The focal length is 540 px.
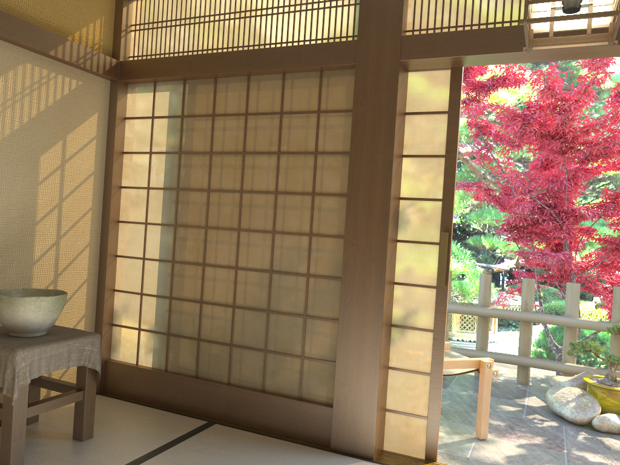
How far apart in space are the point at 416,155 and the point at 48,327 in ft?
7.39

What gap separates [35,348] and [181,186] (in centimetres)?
144

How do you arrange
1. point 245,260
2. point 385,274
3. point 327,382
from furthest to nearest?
point 245,260 > point 327,382 > point 385,274

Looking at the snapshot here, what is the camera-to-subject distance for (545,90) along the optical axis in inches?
185

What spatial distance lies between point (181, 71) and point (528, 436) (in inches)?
138

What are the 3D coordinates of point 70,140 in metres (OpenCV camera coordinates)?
(-1.59, -0.61, 3.56)

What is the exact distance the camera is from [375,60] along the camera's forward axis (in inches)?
119

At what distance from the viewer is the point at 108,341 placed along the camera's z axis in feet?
12.7

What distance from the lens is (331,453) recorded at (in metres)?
3.03

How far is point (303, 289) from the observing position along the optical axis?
3286mm

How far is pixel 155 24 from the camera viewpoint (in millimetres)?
3803

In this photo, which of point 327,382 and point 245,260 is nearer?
point 327,382

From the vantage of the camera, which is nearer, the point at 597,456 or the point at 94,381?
the point at 94,381

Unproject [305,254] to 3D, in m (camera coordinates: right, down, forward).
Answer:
(-0.03, 0.14, 3.28)

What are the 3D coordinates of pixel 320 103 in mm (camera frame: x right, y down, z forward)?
(64, -783, 3266)

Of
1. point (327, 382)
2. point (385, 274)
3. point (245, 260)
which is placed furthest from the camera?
point (245, 260)

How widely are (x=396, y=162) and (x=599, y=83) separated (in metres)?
2.60

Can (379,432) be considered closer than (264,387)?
Yes

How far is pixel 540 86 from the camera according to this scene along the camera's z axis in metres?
4.75

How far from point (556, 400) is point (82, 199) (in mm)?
3939

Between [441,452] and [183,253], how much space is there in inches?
83.8

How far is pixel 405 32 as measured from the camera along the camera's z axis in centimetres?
304

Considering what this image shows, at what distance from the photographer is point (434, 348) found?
305 centimetres
